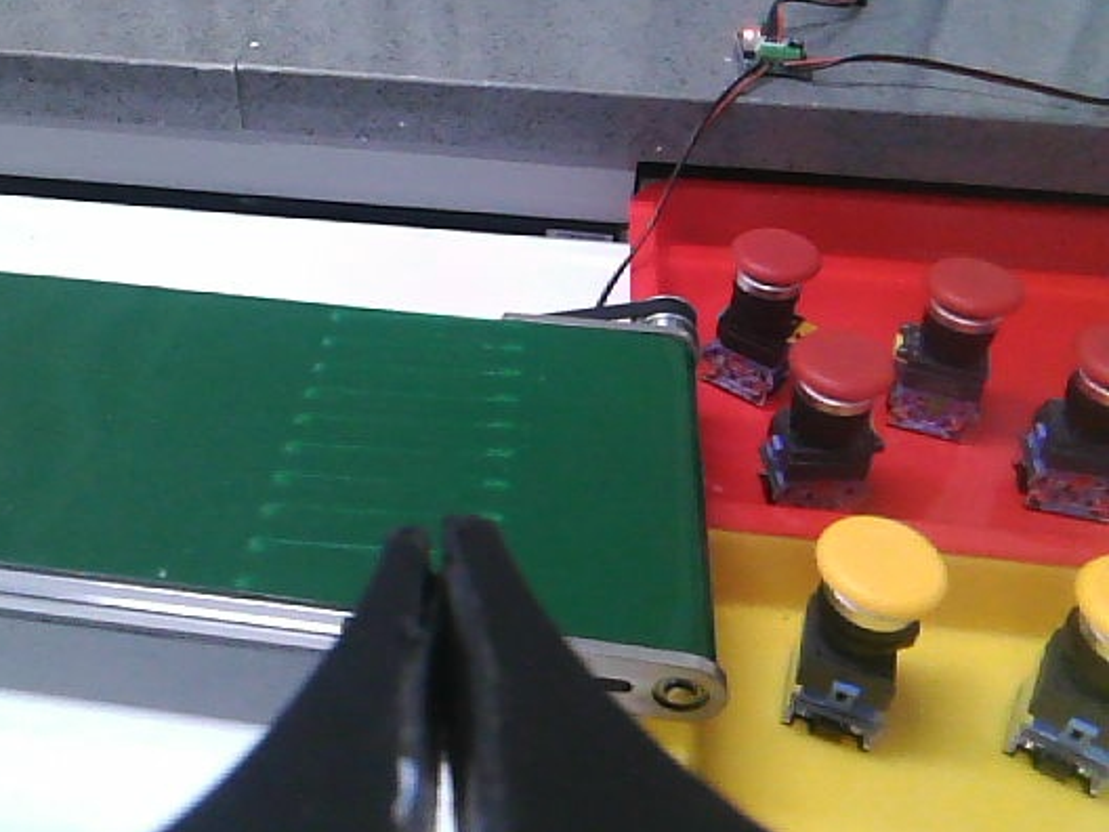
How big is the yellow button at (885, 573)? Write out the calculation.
Physical span ≈ 3.6 cm
Edges: (845, 517), (917, 618)
Apparent span = √((917 - 845)² + (618 - 517)²) = 124 px
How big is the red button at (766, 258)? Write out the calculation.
Physical span ≈ 3.5 cm
Edges: (736, 258), (820, 258)
Apparent span = 820 - 736 = 84 px
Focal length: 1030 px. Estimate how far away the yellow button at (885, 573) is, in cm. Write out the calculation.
Distance from the camera = focal length × physical span / apparent span = 1030 × 3.6 / 124 = 29.9 cm
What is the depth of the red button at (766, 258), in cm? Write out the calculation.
Distance from the camera = focal length × physical span / apparent span = 1030 × 3.5 / 84 = 42.9 cm
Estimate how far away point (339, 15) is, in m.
0.607
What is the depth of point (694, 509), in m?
0.345
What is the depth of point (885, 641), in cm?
31.9
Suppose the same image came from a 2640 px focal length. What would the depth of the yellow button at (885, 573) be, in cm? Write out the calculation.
Distance from the camera = focal length × physical span / apparent span = 2640 × 3.6 / 124 = 76.6 cm
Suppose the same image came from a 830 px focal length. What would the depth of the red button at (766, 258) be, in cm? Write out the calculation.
Distance from the camera = focal length × physical span / apparent span = 830 × 3.5 / 84 = 34.6 cm
